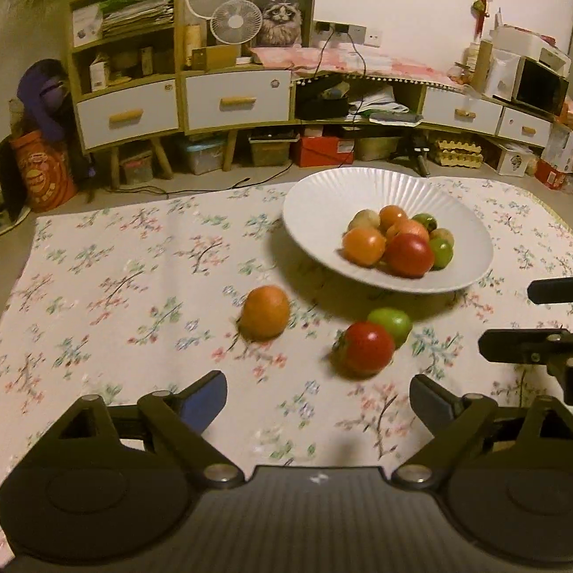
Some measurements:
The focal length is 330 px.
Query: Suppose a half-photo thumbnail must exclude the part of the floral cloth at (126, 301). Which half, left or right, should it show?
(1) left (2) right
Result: 2
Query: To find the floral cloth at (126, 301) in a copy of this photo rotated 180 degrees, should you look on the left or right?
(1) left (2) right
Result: 2
